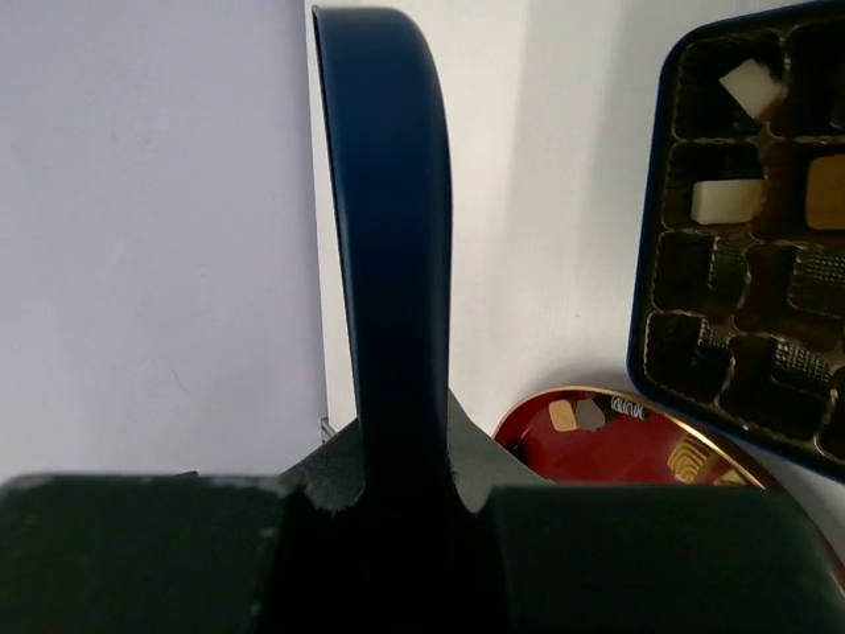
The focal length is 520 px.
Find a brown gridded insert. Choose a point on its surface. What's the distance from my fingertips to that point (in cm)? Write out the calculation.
Where the fingertips would meet: at (414, 379), depth ≈ 14.9 cm
Brown gridded insert: at (743, 316), depth ≈ 24.0 cm
Ahead = object depth - fingertip depth = 24.0 - 14.9 = 9.1 cm
Right of the fingertips ≈ 15.2 cm
Down from the fingertips ≈ -1.8 cm
Straight-line distance = √(ahead² + right² + down²) = √(9.1² + 15.2² + (-1.8)²) = 17.8 cm
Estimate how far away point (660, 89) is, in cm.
24.5
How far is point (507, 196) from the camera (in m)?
0.42
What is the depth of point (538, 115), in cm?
37.7
